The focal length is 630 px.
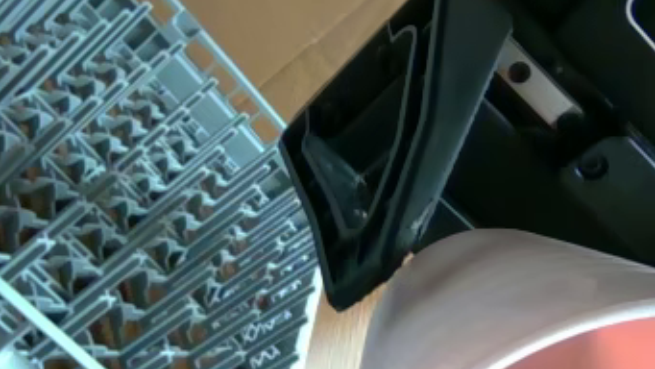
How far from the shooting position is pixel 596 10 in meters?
0.157

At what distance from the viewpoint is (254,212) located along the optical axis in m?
0.725

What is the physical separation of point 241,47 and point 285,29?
72 millimetres

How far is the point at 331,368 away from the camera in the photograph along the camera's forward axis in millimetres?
750

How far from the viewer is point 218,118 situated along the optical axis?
791 millimetres

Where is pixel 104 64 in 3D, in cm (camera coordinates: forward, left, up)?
(70.5, 24.5, 13.2)

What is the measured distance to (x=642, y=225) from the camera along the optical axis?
0.524 feet

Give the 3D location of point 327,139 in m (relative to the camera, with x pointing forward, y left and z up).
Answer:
(0.153, 0.000, 0.011)

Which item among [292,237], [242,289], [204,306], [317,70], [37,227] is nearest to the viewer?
[37,227]

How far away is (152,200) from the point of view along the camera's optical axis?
0.636m

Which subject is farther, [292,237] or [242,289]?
[292,237]

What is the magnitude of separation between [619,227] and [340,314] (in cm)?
70.9

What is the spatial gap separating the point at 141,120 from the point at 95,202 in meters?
0.174

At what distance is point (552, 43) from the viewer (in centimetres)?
16.4

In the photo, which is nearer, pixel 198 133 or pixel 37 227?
pixel 37 227

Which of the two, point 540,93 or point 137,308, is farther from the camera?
point 137,308

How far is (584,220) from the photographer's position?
0.164m

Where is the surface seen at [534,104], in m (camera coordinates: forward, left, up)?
(0.163, -0.055, 0.021)

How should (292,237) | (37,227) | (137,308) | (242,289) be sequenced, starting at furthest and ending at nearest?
(292,237) > (242,289) > (137,308) > (37,227)

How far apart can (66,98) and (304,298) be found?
1.059 ft

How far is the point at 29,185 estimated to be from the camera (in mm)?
515

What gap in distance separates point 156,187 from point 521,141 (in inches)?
21.15

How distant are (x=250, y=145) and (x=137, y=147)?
0.595 feet
